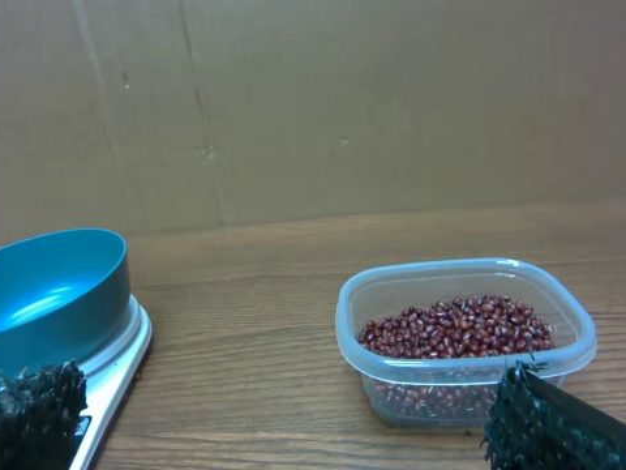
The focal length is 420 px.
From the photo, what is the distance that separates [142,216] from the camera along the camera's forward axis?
64.5cm

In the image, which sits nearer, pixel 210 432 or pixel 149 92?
pixel 210 432

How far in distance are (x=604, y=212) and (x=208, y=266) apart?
513mm

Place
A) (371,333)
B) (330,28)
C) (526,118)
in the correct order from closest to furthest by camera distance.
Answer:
(371,333), (330,28), (526,118)

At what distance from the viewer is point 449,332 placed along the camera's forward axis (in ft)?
1.014

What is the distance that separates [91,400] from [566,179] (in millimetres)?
627

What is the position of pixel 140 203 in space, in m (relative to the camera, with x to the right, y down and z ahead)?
(-0.265, -0.049, 0.636)

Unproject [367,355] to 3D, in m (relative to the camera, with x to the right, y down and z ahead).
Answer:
(0.033, 0.074, 0.261)

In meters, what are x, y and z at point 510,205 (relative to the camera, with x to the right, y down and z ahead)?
(0.276, -0.041, 0.605)

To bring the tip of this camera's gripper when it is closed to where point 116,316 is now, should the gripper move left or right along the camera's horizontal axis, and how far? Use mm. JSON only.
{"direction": "left", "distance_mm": 160}

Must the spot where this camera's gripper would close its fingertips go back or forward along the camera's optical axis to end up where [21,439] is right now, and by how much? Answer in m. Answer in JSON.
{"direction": "back", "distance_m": 0.023}

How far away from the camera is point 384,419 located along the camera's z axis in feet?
0.997

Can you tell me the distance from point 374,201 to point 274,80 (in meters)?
0.220

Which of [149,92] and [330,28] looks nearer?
[330,28]

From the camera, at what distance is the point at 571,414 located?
7.4 cm

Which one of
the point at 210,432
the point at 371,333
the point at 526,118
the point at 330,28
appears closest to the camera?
the point at 210,432

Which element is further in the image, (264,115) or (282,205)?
(282,205)

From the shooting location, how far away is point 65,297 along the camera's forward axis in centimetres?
41.1

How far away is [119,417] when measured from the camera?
1.076ft

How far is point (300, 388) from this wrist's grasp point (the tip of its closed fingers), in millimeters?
259

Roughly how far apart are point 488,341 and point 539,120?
39.5 cm

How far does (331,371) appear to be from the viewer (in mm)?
351

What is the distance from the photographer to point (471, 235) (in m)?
0.538

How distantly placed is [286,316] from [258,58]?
1.105 feet

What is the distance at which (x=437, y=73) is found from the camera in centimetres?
54.7

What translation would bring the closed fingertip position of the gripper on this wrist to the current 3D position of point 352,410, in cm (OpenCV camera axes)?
(3.4, 9.5, 21.9)

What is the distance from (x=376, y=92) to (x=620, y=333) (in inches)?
14.79
